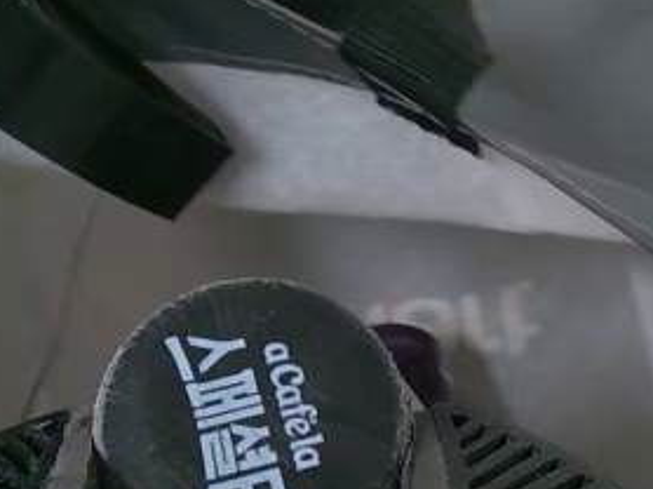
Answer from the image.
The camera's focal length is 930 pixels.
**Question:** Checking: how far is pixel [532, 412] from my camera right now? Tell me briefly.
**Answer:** Looking through the camera, pixel [532, 412] is about 36.9 centimeters away.

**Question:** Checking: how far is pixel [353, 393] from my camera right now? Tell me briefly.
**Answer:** Looking through the camera, pixel [353, 393] is about 10.6 centimeters away.

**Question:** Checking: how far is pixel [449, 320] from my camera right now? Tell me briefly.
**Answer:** Looking through the camera, pixel [449, 320] is about 41.8 centimeters away.

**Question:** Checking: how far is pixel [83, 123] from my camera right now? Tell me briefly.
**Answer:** Looking through the camera, pixel [83, 123] is about 18.7 centimeters away.

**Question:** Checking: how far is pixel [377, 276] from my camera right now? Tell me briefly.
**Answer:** Looking through the camera, pixel [377, 276] is about 44.3 centimeters away.

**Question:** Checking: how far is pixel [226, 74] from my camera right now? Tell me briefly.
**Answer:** Looking through the camera, pixel [226, 74] is about 21.1 centimeters away.

